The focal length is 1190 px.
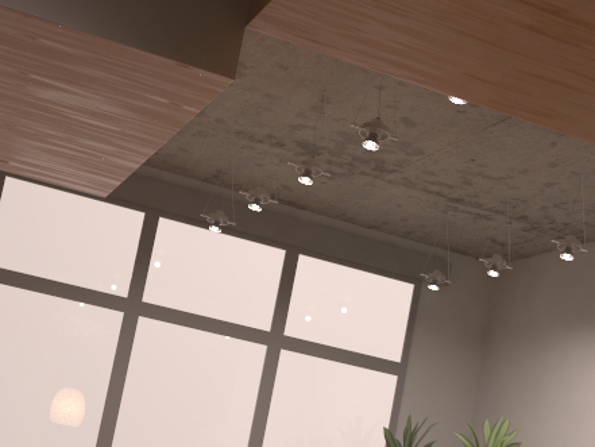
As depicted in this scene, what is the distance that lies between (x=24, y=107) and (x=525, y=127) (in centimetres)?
257

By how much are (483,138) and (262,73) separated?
121cm

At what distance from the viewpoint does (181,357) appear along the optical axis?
8.08 m

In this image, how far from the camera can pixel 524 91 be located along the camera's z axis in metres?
3.84

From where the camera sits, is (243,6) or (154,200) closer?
(243,6)

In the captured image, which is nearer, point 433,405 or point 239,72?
point 239,72

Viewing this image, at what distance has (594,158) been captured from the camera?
620cm

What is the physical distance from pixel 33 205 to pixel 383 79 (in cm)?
310

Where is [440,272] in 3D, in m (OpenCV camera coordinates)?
(0.95, 0.32, 7.92)

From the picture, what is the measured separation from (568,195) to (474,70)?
3327mm

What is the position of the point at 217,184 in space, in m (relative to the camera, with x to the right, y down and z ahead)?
(-0.54, -0.26, 8.31)

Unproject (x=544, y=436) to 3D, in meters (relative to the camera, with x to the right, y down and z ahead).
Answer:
(1.63, 1.41, 7.72)

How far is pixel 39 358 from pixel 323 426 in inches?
78.9

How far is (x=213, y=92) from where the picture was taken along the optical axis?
3926 mm

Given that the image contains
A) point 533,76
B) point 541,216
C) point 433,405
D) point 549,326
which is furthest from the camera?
point 433,405

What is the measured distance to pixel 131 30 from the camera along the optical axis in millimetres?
3682

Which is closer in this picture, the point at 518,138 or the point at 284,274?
the point at 518,138

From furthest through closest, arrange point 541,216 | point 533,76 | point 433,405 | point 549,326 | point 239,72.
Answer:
1. point 433,405
2. point 549,326
3. point 541,216
4. point 239,72
5. point 533,76

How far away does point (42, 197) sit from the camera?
7937mm

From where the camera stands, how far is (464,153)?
6.55 m

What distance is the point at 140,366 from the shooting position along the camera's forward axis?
7977mm

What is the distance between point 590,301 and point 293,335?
2084 millimetres

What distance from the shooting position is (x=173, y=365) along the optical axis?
8048mm
